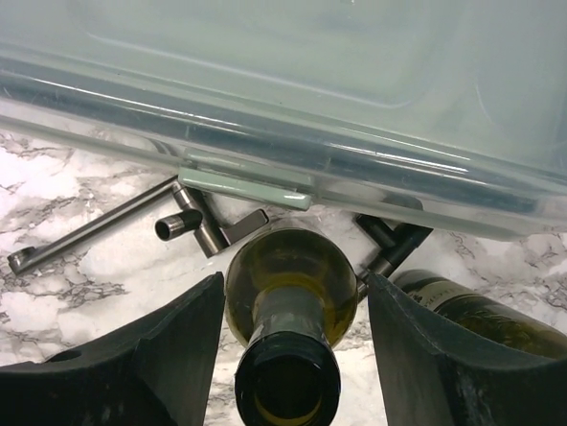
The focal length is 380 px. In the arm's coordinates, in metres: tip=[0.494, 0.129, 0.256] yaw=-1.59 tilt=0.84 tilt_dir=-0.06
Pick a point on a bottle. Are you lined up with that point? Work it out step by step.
Bottle: at (475, 312)
Going straight down, the gripper lands at: (294, 282)
Gap right in the image ~ 0.115 m
Gap up in the image ~ -0.036 m
Image right, in the arm's axes = (cos(yaw), sin(yaw)) = (cos(-1.59), sin(-1.59)) = (-0.019, -1.000)
Image up, in the arm's axes = (-sin(yaw), cos(yaw)) = (1.000, -0.019)
Move = gap right * image right + gap up * image up = 0.115 * (-0.019, -1.000) + (-0.036) * (1.000, -0.019) = (-0.038, -0.114) m
New position = tip + move = (0.494, 0.129) + (-0.038, -0.114) = (0.456, 0.015) m
Length of the move = sqrt((-0.038)**2 + (-0.114)**2) = 0.120 m
Lined up (within 0.02 m)? 0.120 >= 0.02, so no
